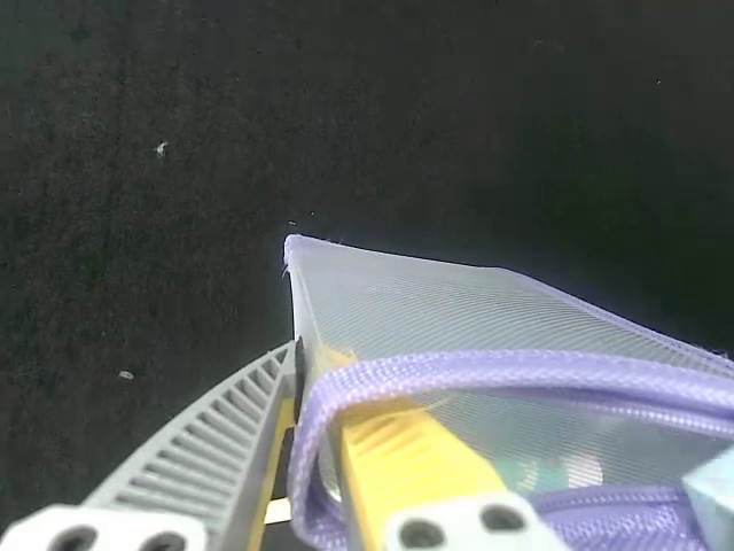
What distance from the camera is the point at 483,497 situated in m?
0.077

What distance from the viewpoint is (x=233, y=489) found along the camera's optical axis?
0.083 metres

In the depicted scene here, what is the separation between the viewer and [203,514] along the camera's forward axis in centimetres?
7.8

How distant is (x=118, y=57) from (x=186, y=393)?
0.628ft

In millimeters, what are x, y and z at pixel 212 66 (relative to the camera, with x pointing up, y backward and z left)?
(116, -300, 81)

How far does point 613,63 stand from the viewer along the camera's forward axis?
0.311 m

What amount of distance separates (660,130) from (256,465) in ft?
1.049

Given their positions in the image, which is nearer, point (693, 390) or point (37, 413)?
point (693, 390)

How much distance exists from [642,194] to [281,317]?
0.224 metres

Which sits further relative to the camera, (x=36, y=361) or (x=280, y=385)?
(x=36, y=361)

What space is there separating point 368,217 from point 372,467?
229 millimetres

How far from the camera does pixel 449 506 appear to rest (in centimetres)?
7.5

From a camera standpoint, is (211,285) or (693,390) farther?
(211,285)

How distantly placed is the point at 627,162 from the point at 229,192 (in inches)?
9.21

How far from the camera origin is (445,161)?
31.0cm

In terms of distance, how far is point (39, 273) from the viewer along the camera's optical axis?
0.284 meters

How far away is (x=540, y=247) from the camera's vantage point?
0.305m

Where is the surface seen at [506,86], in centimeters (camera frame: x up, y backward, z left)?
(10.7, -30.9, -9.0)

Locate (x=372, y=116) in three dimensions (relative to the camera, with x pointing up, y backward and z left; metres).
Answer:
(0.090, -0.308, -0.011)

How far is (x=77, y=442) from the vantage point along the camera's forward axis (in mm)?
277

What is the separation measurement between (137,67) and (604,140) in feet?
0.898
